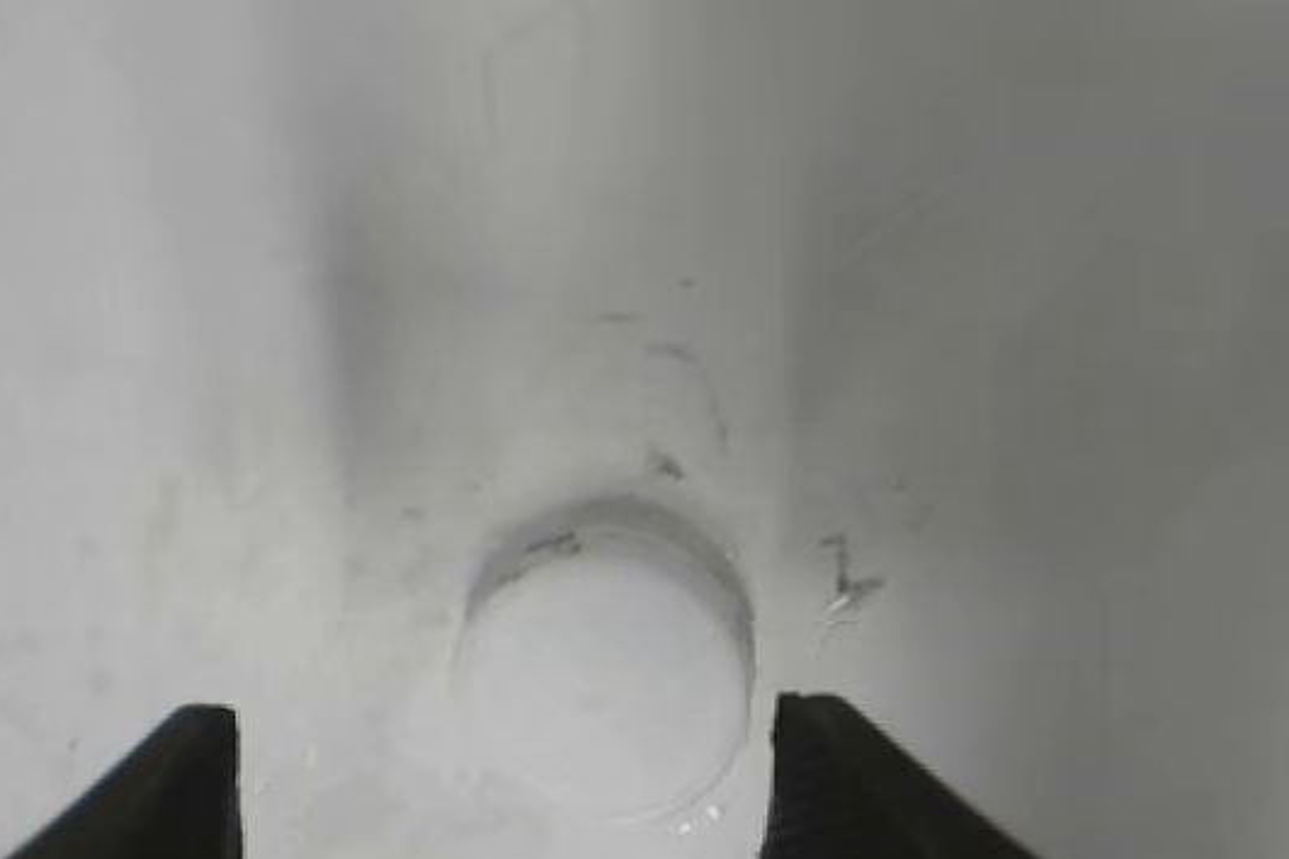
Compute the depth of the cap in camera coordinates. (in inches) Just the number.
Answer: 6.0
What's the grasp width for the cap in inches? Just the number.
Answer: 1.5
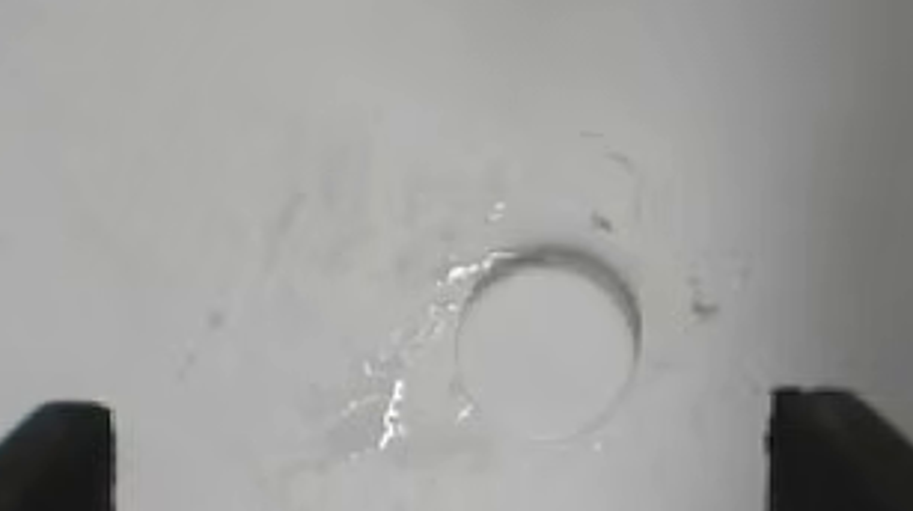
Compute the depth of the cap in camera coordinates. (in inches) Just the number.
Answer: 12.5
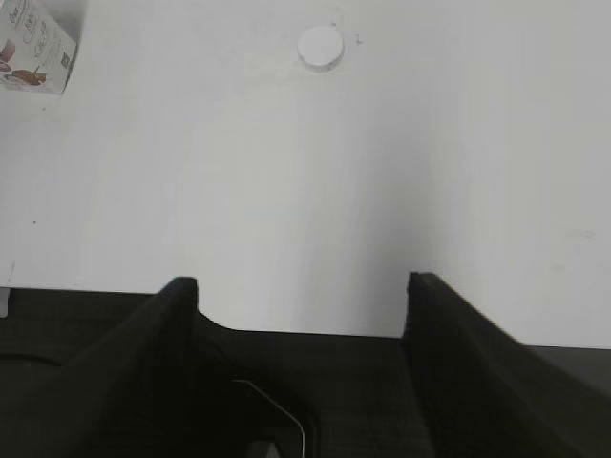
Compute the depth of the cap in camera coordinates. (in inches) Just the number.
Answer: 16.2
